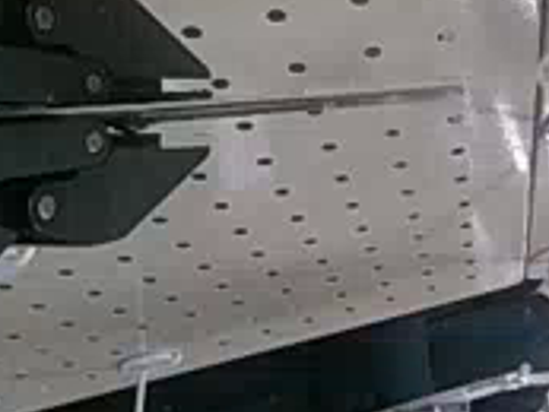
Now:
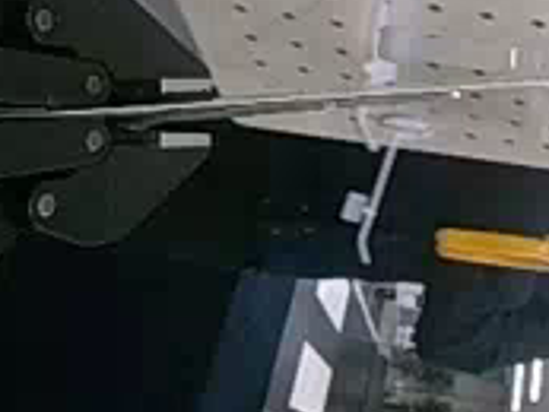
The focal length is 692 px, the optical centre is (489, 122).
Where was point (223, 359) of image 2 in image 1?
out of view
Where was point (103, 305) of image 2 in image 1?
out of view
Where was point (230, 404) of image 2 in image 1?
out of view
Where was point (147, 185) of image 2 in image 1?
on the gripper
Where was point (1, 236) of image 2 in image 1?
on the gripper
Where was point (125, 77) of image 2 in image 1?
on the gripper
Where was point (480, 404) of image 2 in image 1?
out of view
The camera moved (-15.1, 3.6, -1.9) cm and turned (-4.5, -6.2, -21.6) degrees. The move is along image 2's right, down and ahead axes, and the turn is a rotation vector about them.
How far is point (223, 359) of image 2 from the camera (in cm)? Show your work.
In image 1: out of view, so can't triangulate
Estimated depth: about 147.7 cm
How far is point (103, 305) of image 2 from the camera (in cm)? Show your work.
In image 1: out of view, so can't triangulate
Estimated depth: about 143.8 cm
